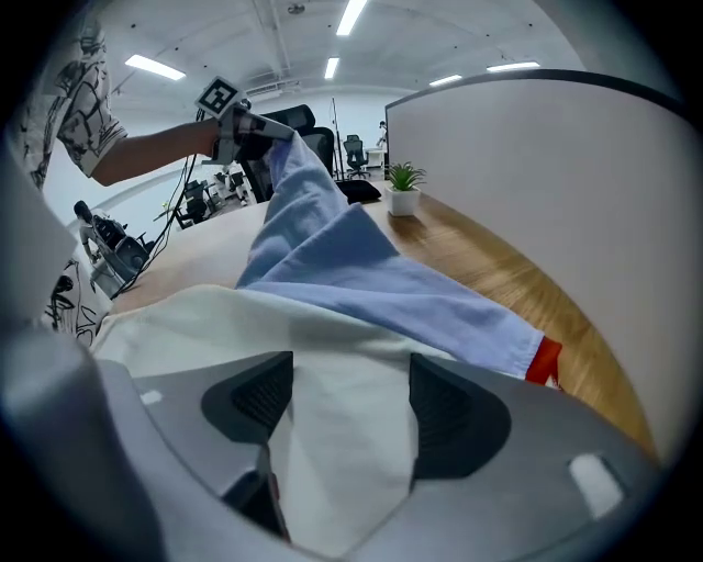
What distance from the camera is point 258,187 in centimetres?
78.7

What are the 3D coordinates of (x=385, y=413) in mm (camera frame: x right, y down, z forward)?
(19, 80, 78)

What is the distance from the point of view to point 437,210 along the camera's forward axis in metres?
0.29

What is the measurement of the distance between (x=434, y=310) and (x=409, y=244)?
0.370 feet

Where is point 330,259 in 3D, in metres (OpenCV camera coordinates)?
(-0.022, -0.015, 0.164)

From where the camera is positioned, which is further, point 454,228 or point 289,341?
point 454,228

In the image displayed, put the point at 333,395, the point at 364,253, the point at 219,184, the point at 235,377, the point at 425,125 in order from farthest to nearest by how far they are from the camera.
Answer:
the point at 219,184
the point at 425,125
the point at 364,253
the point at 333,395
the point at 235,377

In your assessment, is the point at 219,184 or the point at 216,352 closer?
the point at 216,352

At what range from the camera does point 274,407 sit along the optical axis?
0.212 ft

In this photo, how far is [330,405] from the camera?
8.4 cm

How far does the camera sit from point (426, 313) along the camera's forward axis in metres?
0.12

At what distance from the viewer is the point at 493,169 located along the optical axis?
18.0 cm

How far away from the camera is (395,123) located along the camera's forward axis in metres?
0.38

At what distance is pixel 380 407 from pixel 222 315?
134 millimetres

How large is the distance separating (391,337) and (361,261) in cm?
8.6

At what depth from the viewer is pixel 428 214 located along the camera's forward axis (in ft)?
0.92

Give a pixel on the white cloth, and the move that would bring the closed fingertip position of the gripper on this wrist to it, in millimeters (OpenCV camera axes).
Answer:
(341,418), offset (1, 31, -28)

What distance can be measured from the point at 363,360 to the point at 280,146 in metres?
0.35
